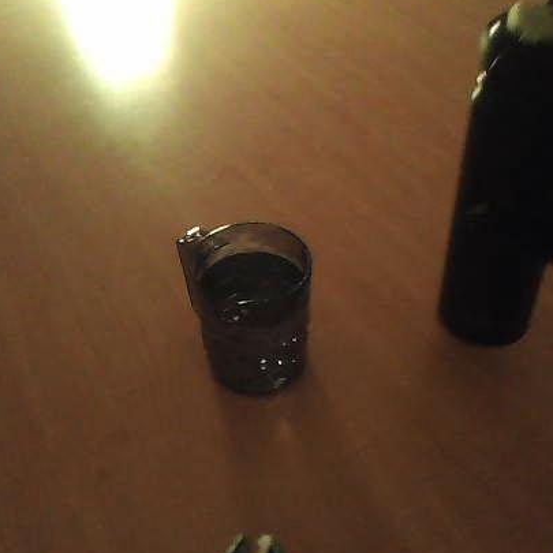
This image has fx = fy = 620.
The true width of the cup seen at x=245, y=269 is 2.9 inches.
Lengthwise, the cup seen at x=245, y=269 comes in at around 4.7 inches.
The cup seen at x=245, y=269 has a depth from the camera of 17.4 inches.
